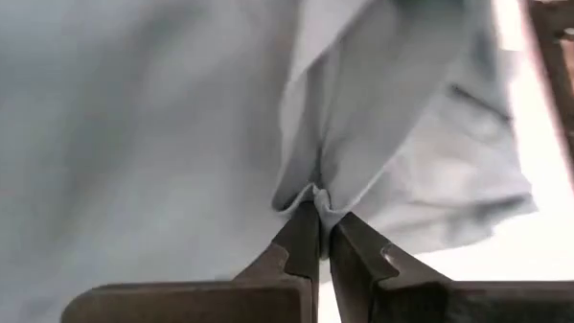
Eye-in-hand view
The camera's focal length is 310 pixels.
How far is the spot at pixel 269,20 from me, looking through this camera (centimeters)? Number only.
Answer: 15.9
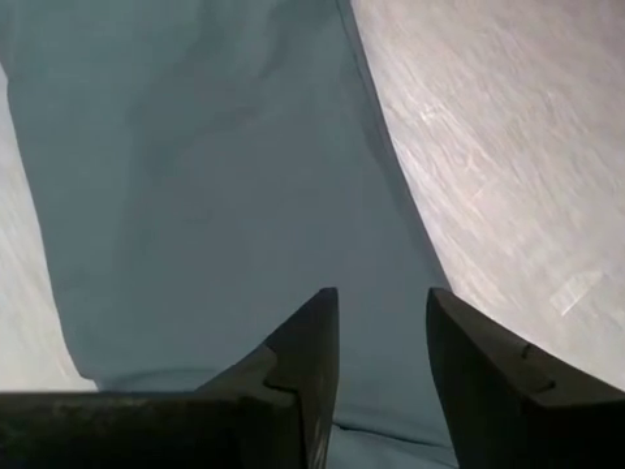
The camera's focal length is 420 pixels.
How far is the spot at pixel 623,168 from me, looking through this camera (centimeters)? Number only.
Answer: 27.1
